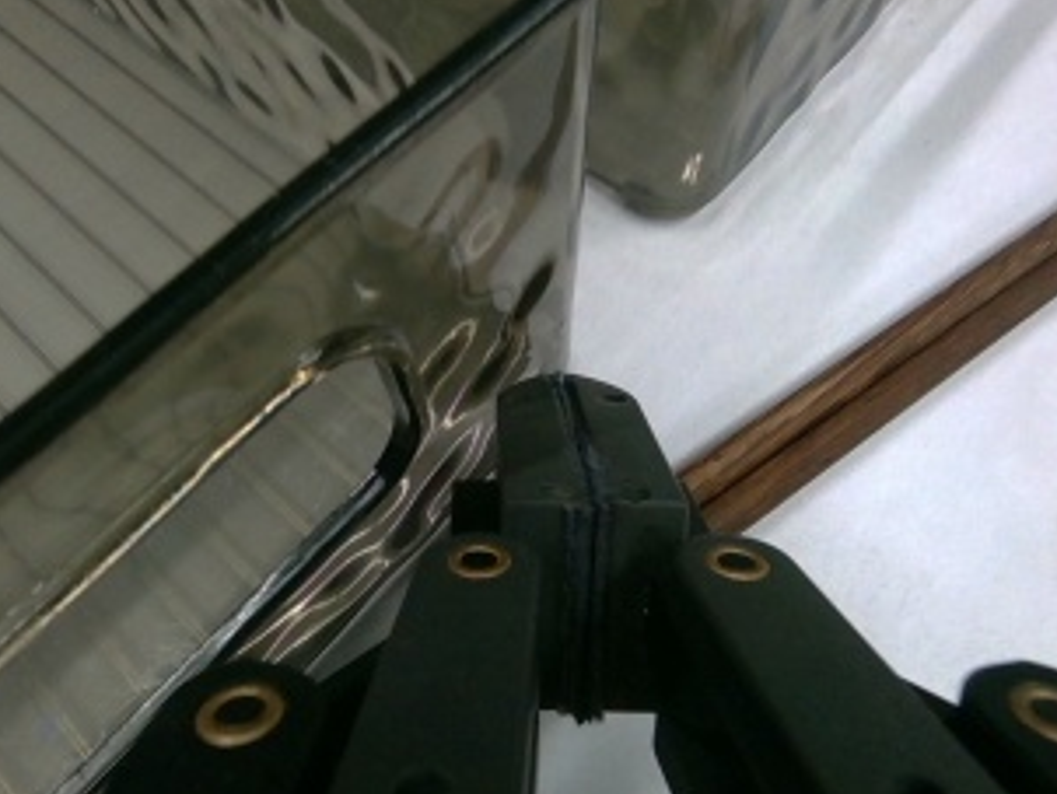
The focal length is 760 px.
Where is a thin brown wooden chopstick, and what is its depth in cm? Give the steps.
Position in the image: (785, 449)
Endpoints: (954, 284), (996, 341)
Size in pixels = sqrt((996 - 954)**2 + (341 - 284)**2) = 71 px
True size ~ 1.1 cm
Depth = focal length * true size / size in pixels = 760 * 1.1 / 71 = 11.8 cm
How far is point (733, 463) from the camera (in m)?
0.118
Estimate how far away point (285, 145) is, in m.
0.148
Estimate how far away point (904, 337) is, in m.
0.125
